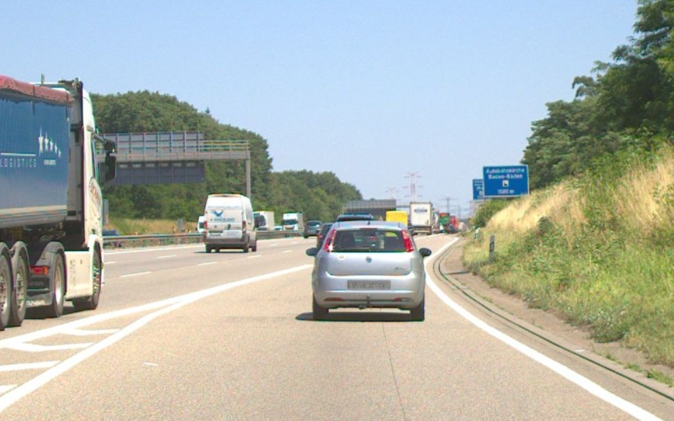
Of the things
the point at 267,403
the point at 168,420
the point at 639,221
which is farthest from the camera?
the point at 639,221

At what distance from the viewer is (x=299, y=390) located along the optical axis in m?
19.4

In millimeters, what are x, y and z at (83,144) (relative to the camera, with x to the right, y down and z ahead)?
(-4018, -1035, 38562)

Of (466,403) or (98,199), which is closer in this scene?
(466,403)

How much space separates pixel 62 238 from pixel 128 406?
690 inches

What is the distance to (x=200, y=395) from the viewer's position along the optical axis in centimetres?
1883

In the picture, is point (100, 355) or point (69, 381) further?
point (100, 355)

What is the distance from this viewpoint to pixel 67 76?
1396 inches

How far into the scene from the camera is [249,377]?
67.7 ft

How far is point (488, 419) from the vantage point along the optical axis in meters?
16.9

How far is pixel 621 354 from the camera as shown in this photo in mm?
24315

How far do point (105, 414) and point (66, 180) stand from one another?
18.3 meters

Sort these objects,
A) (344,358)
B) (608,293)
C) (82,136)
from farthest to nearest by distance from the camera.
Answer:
1. (82,136)
2. (608,293)
3. (344,358)

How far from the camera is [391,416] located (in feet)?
56.9

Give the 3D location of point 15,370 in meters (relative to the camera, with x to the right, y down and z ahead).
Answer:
(-2.81, 1.39, 21.16)

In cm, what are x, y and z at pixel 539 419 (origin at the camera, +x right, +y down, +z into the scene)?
(142, 146, 1696)

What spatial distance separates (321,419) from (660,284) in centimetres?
1441

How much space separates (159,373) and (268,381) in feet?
4.50

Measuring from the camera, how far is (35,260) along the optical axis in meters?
33.4

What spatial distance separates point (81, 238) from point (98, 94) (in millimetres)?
3324

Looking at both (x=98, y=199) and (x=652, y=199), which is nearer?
(x=98, y=199)

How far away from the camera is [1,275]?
31060mm

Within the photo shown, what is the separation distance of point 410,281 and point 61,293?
5208 millimetres
